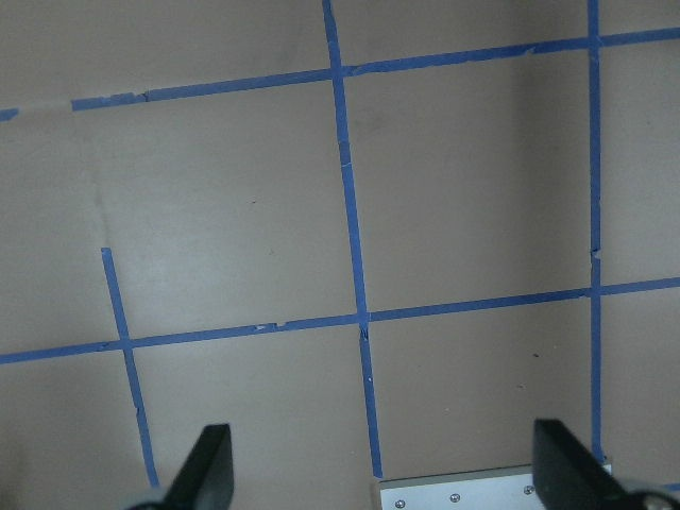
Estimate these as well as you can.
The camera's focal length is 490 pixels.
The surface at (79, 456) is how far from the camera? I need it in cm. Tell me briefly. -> Maybe 53.3 cm.
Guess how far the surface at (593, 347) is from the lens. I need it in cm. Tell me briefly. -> Roughly 51.3 cm.
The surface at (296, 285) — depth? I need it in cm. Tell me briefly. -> I'd estimate 49.5 cm.
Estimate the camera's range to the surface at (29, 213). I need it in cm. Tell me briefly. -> Roughly 47.7 cm.
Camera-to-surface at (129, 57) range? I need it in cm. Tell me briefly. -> I'd say 44.9 cm.
